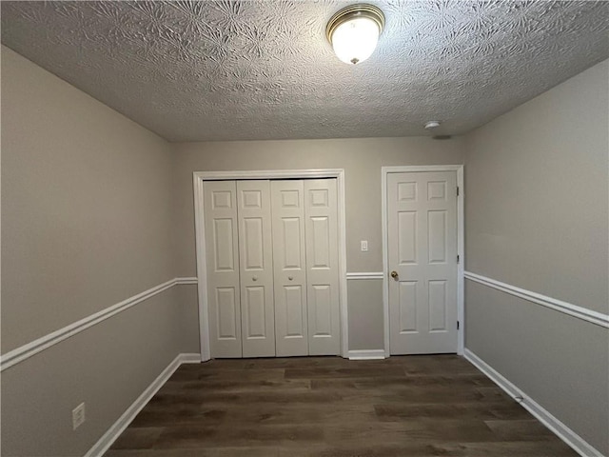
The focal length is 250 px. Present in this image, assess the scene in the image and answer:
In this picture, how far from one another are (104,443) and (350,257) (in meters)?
2.37

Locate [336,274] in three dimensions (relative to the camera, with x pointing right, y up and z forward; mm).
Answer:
(350, -507, 2717)

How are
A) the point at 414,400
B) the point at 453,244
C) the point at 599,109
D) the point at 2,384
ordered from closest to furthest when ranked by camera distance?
the point at 2,384
the point at 599,109
the point at 414,400
the point at 453,244

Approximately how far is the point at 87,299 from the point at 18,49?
4.43ft

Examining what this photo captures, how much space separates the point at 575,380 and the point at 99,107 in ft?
11.8

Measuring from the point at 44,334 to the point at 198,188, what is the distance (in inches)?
66.1

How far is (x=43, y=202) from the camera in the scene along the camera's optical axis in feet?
4.26

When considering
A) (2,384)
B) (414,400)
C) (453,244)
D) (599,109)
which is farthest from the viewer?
(453,244)

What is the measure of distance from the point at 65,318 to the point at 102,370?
508 mm

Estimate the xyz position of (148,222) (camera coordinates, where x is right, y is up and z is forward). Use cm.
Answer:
(-140, 6, 223)

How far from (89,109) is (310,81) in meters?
1.45

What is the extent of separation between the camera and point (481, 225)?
94.3 inches

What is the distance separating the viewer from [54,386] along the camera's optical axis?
1.34 meters

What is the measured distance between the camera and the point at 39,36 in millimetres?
1103

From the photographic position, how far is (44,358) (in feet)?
4.22

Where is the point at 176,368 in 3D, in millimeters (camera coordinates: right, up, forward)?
(-1326, -1454, 2561)

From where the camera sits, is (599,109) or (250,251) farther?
(250,251)

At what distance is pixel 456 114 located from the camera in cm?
206

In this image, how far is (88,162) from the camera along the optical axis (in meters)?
1.59

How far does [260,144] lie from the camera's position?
8.61 ft

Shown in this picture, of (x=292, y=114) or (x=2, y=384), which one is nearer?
(x=2, y=384)

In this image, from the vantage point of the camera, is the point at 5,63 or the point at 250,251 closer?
the point at 5,63

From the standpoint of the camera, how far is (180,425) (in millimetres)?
1822
